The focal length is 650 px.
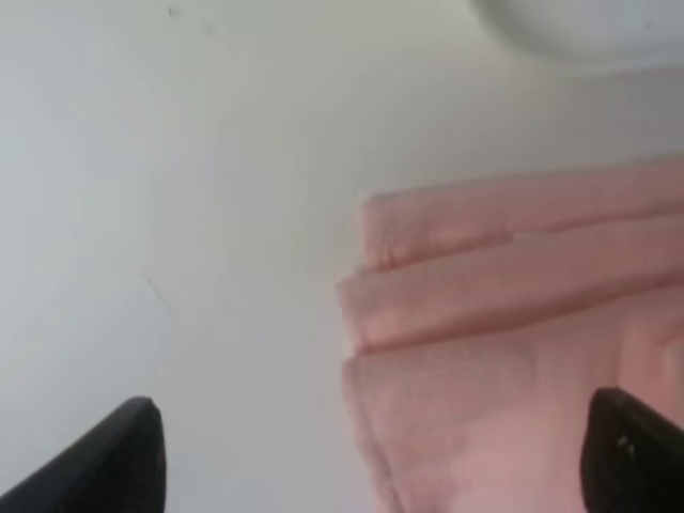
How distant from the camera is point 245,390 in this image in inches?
7.62

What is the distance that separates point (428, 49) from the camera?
163 mm

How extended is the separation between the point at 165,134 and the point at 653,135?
12.6 centimetres

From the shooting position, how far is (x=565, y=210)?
0.176 m

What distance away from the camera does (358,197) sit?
0.175 meters

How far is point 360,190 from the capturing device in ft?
0.571

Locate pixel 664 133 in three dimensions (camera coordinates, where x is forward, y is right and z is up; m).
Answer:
(0.169, 0.083, 0.031)

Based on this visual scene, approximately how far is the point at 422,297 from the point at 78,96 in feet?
0.346

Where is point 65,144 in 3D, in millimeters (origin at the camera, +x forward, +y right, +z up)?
(171, -72, 28)

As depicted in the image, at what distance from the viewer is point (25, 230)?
0.178 meters

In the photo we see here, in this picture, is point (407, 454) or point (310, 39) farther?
point (407, 454)

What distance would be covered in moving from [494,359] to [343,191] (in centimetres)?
6.6

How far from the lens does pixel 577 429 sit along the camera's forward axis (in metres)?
0.197

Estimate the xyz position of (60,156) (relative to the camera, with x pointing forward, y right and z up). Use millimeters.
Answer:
(172, -74, 25)

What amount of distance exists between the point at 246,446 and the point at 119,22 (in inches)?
4.89

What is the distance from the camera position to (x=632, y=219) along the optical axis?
0.177m

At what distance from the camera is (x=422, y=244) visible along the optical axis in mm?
179

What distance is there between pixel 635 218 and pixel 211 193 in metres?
0.114

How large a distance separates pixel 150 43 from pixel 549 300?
0.127 m
